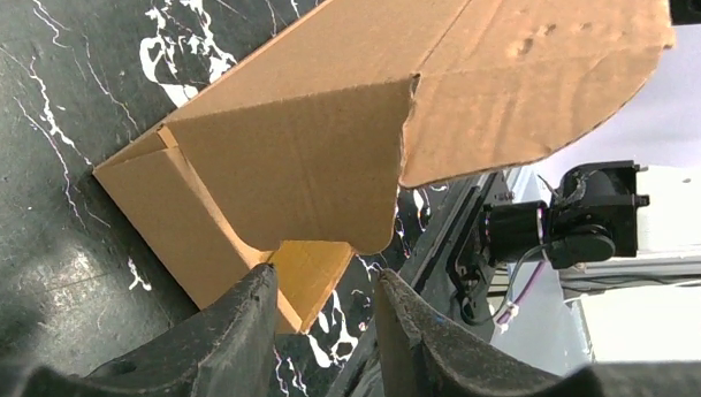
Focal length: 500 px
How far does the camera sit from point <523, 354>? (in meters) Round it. 0.61
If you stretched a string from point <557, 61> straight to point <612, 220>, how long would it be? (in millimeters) 383
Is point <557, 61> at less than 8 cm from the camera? no
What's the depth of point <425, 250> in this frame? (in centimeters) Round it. 43
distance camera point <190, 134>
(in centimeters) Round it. 16
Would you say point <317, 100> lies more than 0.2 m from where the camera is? no
